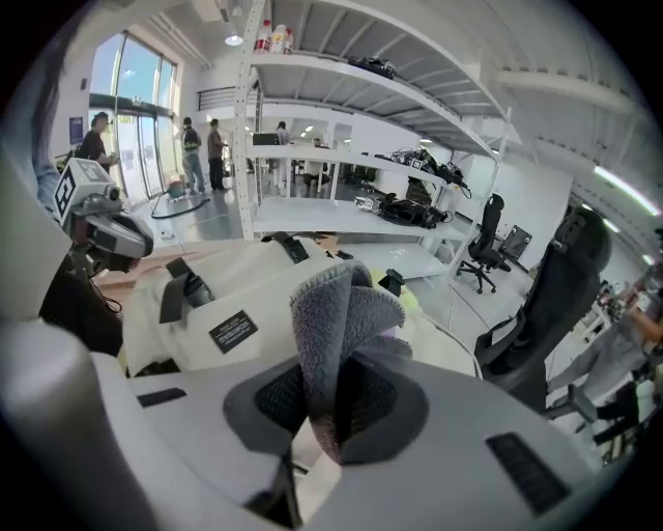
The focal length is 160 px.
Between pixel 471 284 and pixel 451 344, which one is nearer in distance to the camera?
pixel 451 344

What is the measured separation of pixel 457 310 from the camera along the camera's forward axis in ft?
4.263

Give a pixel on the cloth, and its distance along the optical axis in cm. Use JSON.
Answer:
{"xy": [334, 328], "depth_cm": 7.6}

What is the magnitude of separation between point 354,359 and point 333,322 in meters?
0.031

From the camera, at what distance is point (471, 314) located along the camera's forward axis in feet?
4.150

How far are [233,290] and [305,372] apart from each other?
0.164 m

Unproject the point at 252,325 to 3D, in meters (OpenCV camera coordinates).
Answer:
(-0.083, 0.059, 0.150)

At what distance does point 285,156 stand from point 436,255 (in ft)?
7.309

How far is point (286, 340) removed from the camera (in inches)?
5.90

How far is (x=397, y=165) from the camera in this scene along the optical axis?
74.7 centimetres

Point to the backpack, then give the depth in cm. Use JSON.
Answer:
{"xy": [212, 286], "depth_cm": 18.4}

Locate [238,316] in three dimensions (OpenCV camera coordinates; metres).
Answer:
(-0.099, 0.051, 0.151)

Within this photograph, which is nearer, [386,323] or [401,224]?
[386,323]

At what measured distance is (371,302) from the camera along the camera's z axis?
8.8cm

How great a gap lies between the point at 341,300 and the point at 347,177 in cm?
568.0

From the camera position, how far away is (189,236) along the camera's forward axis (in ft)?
4.230

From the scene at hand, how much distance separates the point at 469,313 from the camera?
127.5 cm

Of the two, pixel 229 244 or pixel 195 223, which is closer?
pixel 229 244

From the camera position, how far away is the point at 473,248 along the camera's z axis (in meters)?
1.567
